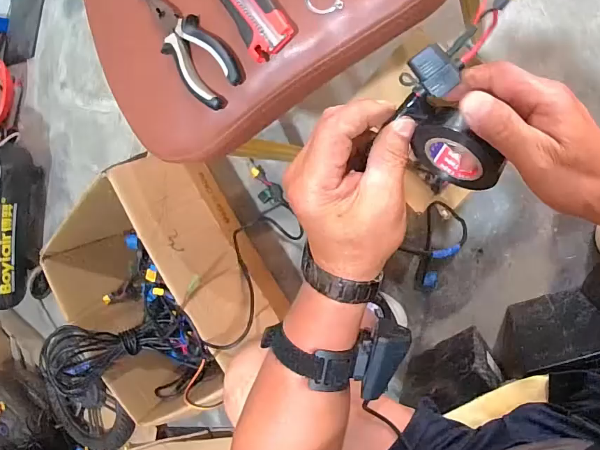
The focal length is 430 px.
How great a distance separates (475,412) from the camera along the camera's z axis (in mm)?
519

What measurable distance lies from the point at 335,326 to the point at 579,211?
0.616 ft

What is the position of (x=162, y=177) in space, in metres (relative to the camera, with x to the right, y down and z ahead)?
(-0.246, -0.080, 0.727)

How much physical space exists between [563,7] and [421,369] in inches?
28.68

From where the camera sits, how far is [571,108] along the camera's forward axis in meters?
0.213

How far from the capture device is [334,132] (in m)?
0.244

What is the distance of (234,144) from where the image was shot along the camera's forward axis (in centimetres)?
40.9

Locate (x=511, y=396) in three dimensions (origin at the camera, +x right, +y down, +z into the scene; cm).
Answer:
(27.7, 24.2, 50.2)

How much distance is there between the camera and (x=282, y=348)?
0.327 m

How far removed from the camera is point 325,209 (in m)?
0.256

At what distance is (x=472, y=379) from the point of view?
0.604 meters

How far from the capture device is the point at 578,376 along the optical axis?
1.404 feet

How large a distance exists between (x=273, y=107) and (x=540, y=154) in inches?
9.36

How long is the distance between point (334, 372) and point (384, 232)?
11.9 cm

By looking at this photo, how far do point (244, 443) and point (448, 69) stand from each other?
32.4 centimetres

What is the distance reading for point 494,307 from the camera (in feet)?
2.461

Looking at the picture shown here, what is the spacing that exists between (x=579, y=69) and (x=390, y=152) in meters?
0.606

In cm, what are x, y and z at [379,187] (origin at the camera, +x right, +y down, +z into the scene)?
(4.9, -2.3, 26.1)
